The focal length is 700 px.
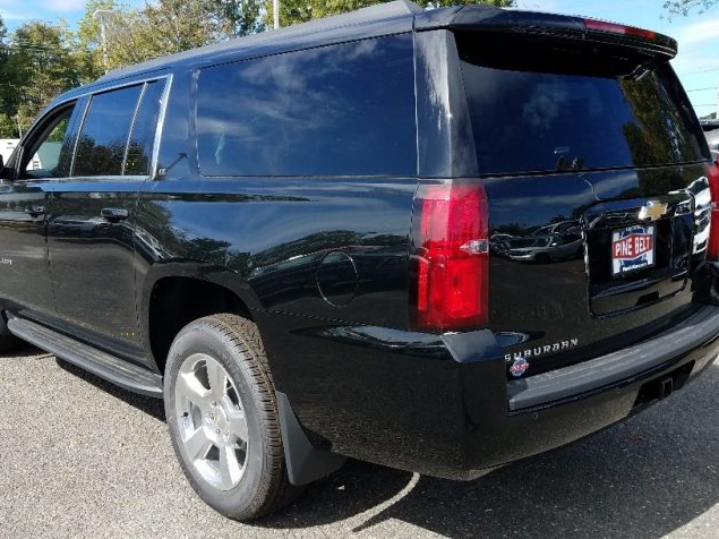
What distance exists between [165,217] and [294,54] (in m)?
0.91

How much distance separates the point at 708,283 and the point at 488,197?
157 cm

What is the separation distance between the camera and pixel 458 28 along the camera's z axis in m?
2.26

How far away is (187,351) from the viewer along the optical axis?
9.77 ft

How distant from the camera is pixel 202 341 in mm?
2875

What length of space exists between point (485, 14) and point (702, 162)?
4.99 feet

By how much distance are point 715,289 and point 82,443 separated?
322 centimetres

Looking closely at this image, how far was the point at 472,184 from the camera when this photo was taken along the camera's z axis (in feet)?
7.12

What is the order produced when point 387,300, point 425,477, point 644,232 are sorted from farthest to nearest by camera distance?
point 425,477 > point 644,232 > point 387,300

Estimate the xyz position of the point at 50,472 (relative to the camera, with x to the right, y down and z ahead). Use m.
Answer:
(-1.49, 0.98, 3.34)

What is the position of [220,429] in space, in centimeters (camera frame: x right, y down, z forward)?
(-59, 68, 296)

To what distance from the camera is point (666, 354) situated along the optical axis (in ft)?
8.80

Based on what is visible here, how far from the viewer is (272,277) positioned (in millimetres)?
2510

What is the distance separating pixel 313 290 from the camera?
239 cm

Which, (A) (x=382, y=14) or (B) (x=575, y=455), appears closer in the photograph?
(A) (x=382, y=14)

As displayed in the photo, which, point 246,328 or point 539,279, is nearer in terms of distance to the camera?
point 539,279

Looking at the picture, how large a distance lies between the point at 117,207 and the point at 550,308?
210cm

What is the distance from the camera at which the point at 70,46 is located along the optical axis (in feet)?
176

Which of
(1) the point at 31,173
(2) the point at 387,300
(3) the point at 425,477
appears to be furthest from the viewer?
(1) the point at 31,173

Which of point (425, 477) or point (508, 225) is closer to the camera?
point (508, 225)

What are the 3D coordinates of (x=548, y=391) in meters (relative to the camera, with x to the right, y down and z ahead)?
(0.61, 0.39, 2.26)

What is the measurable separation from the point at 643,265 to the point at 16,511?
278cm

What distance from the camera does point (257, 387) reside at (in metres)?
2.65
